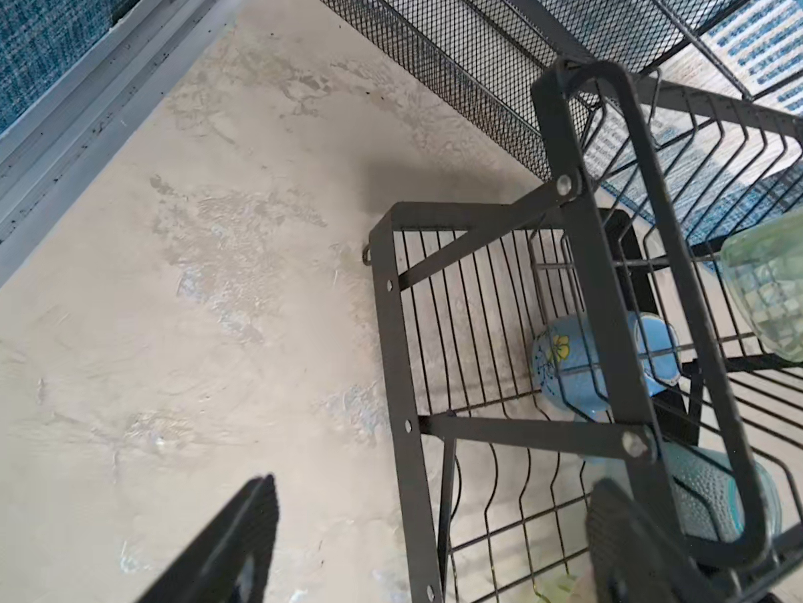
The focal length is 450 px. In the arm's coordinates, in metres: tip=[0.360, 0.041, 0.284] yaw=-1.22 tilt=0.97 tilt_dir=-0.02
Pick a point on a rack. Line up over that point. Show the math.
Rack: pixel (440, 253)
Where the gripper would land: (261, 472)
Offset right in the picture ≈ 0.073 m
Offset up in the picture ≈ 0.117 m
Picture right, in the arm's axes = (cos(yaw), sin(yaw)) = (cos(-1.22), sin(-1.22)) = (0.344, -0.939)
Picture up, in the arm's axes = (-sin(yaw), cos(yaw)) = (0.939, 0.344)
Move = offset right · picture right + offset up · picture up = 0.073 · (0.344, -0.939) + 0.117 · (0.939, 0.344) = (0.135, -0.028) m
Goal = tip + move = (0.360, 0.041) + (0.135, -0.028) = (0.495, 0.013) m
Distance to move = √(0.135² + (-0.028)²) = 0.138 m
Lined up before moving (within 0.02 m)? 0.138 ≥ 0.02, so no
